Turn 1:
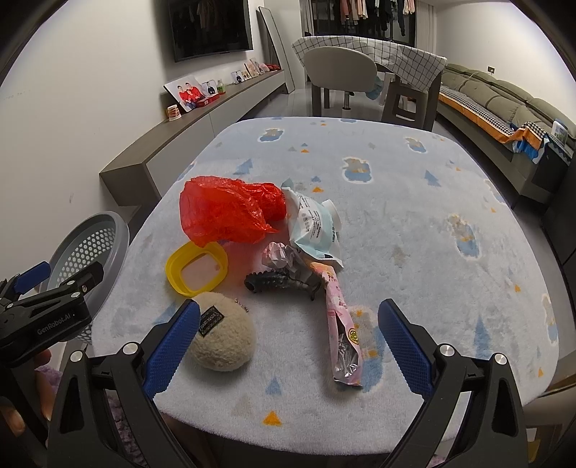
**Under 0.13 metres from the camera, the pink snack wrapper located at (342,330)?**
Nope.

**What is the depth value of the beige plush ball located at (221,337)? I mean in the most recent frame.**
Depth: 0.153 metres.

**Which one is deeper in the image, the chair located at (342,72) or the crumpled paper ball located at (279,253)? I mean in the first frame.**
I'd go with the chair.

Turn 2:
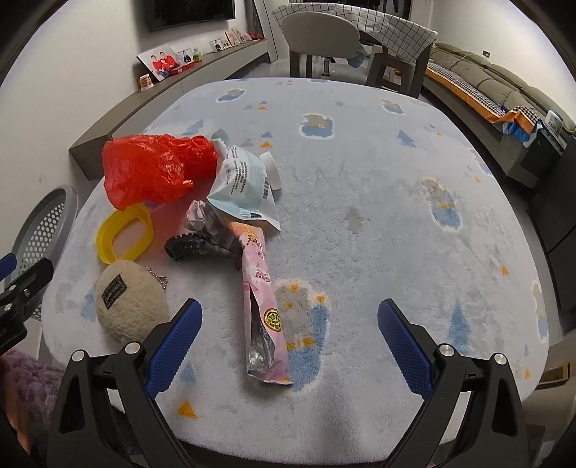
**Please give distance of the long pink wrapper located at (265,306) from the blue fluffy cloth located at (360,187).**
roughly 0.167 metres

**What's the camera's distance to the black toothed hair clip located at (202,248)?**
That's 0.164 metres.

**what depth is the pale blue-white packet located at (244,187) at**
That's 0.165 metres.

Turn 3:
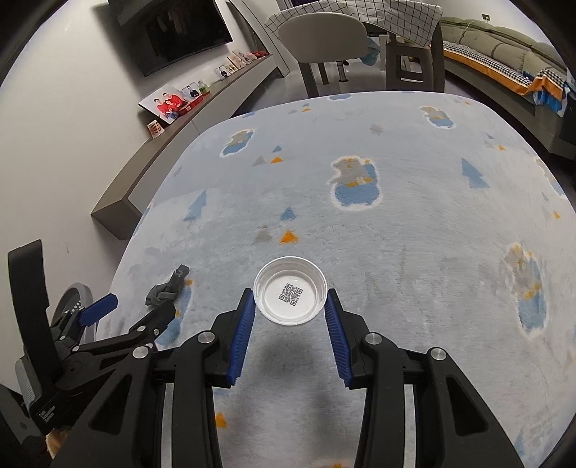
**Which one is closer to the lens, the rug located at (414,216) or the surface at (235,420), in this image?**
The surface at (235,420), it seems.

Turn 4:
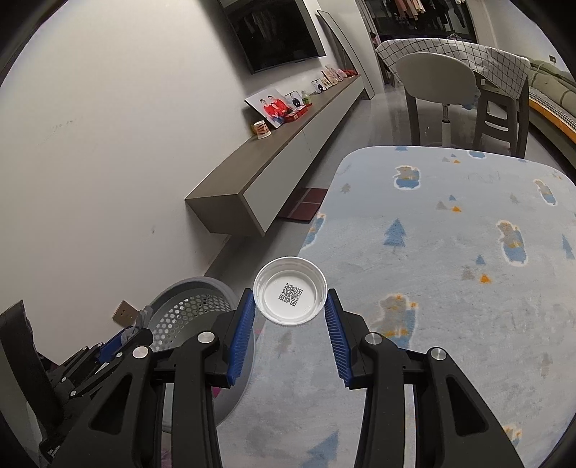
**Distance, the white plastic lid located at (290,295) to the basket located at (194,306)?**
It's about 0.335 metres.

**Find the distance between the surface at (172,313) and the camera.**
I'd estimate 0.377 metres.

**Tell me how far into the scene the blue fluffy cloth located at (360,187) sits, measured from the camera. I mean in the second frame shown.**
Roughly 0.226 metres from the viewpoint.

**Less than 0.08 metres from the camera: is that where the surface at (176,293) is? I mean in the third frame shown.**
Nope.

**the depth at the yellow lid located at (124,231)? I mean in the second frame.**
0.195 metres from the camera.

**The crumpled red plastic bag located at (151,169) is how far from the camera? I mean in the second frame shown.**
Somewhere near 0.138 metres.

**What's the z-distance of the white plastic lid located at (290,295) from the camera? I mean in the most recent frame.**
The white plastic lid located at (290,295) sits about 0.126 metres away.

